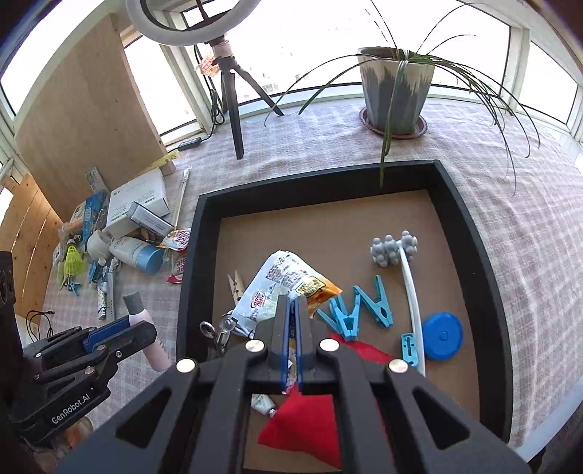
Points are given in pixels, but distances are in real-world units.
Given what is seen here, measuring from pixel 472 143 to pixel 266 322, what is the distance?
470mm

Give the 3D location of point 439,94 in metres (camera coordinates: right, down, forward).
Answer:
(0.372, -0.377, 0.383)

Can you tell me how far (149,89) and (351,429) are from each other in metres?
0.62

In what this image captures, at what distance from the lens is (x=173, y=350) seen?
22.5 cm

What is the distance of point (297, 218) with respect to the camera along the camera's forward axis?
279 mm

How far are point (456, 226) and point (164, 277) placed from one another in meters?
0.38

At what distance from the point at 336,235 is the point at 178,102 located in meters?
0.49

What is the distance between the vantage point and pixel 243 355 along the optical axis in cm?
7.0

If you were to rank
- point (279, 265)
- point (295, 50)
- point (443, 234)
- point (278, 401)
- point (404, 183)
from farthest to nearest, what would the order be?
point (295, 50) > point (404, 183) > point (443, 234) > point (278, 401) > point (279, 265)

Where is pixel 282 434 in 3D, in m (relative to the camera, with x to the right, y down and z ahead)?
(-0.007, 0.145, 0.124)

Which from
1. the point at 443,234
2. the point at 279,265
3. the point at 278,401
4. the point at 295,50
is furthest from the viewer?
the point at 295,50

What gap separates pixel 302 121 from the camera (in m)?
0.39

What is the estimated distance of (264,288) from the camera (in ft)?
0.42

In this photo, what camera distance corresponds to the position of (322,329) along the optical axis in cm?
8.8

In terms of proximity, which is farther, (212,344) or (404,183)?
(404,183)

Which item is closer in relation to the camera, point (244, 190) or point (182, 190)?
point (244, 190)

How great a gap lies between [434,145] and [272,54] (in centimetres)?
37.5

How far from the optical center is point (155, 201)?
31.1 centimetres

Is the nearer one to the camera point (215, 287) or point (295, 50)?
point (215, 287)

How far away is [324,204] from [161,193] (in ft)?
0.87

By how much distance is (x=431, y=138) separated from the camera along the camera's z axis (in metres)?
0.32

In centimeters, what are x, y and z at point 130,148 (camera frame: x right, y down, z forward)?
(-33.3, -19.3, 34.2)

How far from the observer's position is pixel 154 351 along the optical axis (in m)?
0.12
